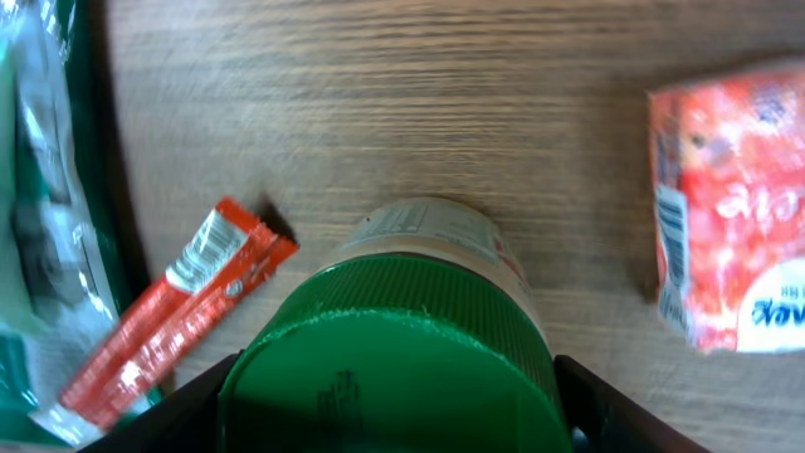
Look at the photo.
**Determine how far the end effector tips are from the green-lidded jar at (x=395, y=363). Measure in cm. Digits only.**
3

